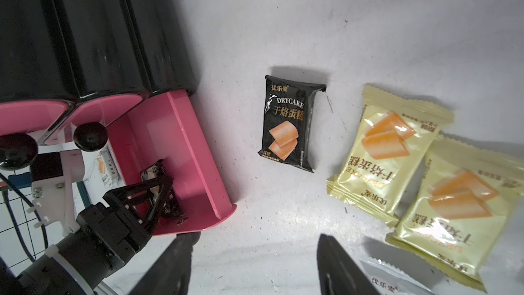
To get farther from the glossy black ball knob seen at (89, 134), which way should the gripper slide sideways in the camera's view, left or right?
Right.

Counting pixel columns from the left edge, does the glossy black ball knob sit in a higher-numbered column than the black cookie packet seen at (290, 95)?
No.

